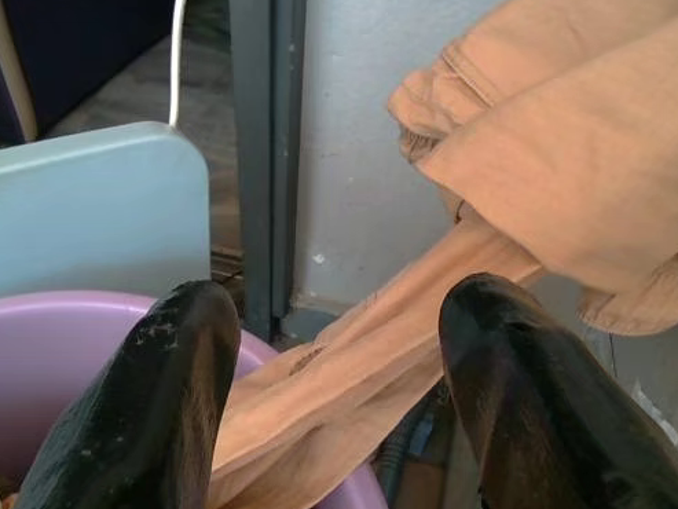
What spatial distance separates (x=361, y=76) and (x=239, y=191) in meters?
0.240

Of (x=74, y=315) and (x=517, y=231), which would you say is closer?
(x=517, y=231)

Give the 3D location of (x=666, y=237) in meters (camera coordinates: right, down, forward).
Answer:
(0.099, -0.005, 0.175)

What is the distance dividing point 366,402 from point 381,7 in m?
0.569

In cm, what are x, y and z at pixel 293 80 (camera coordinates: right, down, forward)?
(-5.9, -22.1, 72.0)

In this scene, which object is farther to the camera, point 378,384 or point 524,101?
point 378,384

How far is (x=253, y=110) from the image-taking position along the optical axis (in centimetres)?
73.8

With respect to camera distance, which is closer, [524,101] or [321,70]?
[524,101]

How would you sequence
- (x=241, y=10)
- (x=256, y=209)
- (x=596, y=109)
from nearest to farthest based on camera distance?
(x=596, y=109) → (x=241, y=10) → (x=256, y=209)

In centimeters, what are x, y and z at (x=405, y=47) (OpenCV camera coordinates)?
(8.0, -25.3, 70.0)

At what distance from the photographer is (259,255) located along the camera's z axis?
89.5 cm

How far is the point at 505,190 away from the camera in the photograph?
0.173 meters

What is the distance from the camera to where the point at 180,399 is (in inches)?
2.53

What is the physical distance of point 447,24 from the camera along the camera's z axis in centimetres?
67.2

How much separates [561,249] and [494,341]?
10.4 cm

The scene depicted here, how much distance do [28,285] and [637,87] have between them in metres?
0.349

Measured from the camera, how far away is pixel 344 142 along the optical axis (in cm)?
79.6

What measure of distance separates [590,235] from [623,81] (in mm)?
45

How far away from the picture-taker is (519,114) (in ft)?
0.575

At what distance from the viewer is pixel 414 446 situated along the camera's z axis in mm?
872

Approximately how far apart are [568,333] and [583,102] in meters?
0.115

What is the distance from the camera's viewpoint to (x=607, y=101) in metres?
0.169

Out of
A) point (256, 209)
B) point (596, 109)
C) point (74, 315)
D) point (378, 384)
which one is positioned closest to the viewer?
point (596, 109)
